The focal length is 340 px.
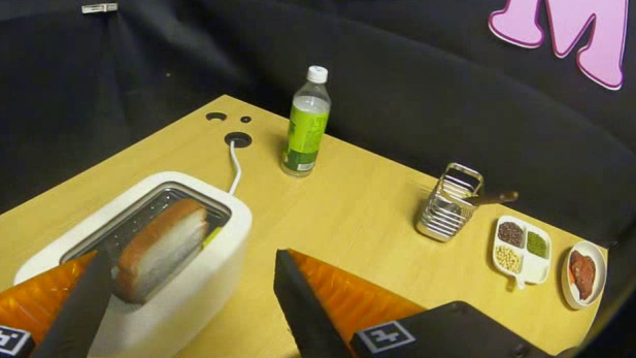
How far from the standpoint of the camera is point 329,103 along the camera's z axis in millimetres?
551

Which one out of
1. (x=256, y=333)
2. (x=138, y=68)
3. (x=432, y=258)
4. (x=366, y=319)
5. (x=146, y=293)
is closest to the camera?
(x=366, y=319)

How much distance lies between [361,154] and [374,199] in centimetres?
15.6

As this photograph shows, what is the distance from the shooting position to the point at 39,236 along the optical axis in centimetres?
35.4

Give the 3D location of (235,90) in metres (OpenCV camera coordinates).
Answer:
(-0.209, -0.264, 0.832)

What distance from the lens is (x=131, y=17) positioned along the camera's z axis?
0.69 metres

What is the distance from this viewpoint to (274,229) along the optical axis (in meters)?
0.50

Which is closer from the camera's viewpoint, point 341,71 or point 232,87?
point 341,71

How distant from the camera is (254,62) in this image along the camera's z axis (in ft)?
2.50

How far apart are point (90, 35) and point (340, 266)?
81.2cm

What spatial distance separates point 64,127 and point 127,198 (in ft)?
2.09

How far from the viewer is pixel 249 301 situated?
0.39 meters

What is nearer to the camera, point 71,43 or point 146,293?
point 146,293

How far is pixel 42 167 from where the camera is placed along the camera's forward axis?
2.187 ft

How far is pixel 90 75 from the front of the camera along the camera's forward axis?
680mm

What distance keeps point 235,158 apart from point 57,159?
53.0 cm

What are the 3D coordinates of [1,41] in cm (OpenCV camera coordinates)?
(-64.2, -31.5, 41.4)
